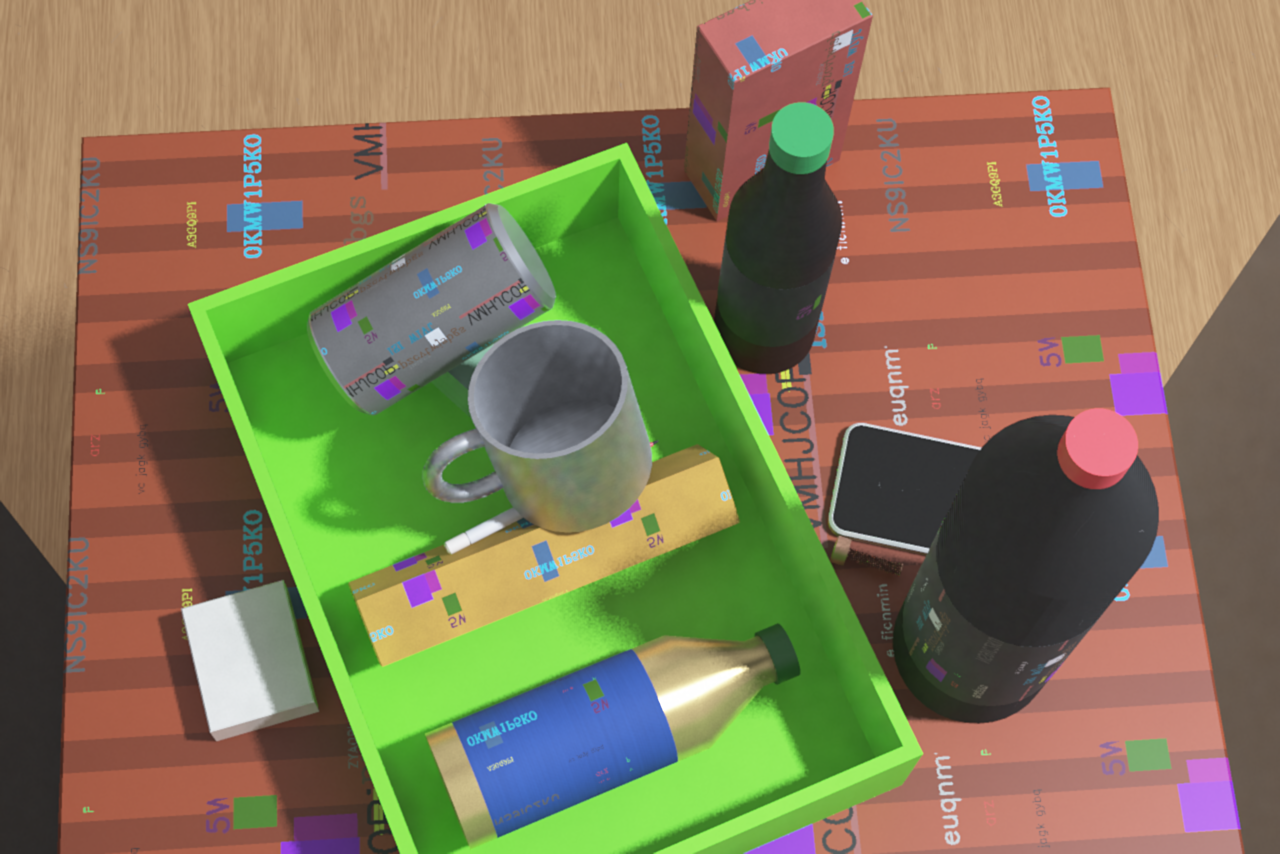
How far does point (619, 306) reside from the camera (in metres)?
1.21

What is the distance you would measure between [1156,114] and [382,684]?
147.4 cm

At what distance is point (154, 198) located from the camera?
1235mm

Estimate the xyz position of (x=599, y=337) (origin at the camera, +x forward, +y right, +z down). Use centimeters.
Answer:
(106.4, -2.1, -4.6)

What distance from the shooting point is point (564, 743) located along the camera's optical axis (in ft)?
3.45

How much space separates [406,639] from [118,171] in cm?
35.7

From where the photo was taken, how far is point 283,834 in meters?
1.10

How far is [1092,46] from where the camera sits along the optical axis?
2349mm

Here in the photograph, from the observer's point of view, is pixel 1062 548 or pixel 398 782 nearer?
pixel 1062 548

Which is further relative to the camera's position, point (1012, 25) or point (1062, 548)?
point (1012, 25)

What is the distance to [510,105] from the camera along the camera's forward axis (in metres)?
2.30

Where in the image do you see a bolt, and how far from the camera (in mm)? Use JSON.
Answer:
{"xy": [846, 553], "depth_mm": 1148}

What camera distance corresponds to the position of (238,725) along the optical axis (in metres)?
1.10

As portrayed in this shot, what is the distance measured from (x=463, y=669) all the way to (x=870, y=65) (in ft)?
4.48

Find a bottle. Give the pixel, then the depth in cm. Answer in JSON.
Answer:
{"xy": [600, 727], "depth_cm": 105.6}

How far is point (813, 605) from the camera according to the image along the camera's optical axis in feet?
3.69

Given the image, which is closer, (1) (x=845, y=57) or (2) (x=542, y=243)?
(1) (x=845, y=57)

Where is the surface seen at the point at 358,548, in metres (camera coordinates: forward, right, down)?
(1.155, -0.157, 0.068)

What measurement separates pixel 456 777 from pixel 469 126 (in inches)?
16.47
